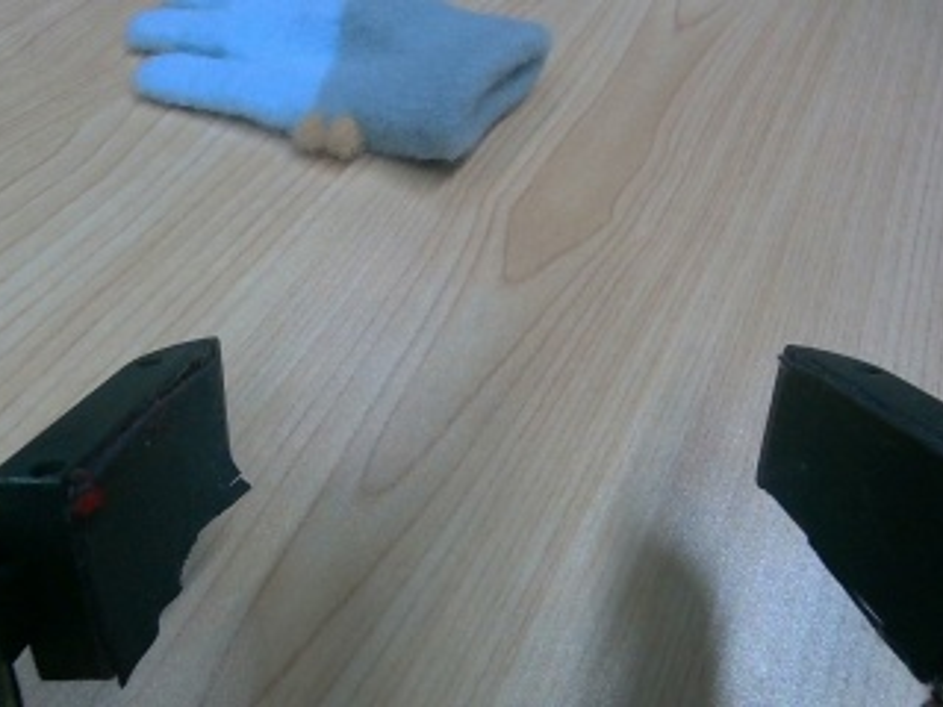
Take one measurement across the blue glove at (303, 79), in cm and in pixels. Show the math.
Real span ≈ 11.5 cm
Opposite edges: (137, 79), (534, 79)
Span in the image = 534 - 137 = 397 px
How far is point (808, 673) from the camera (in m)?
0.10
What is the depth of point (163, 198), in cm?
16.3
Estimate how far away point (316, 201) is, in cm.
16.2
